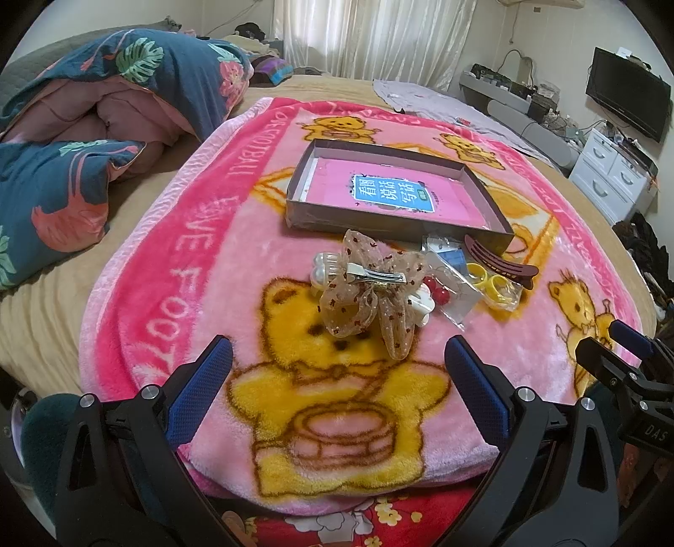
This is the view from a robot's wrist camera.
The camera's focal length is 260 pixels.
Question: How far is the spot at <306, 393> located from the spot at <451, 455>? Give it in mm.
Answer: That's roughly 132 millimetres.

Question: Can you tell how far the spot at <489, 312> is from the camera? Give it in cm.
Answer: Estimated at 24.0 centimetres.

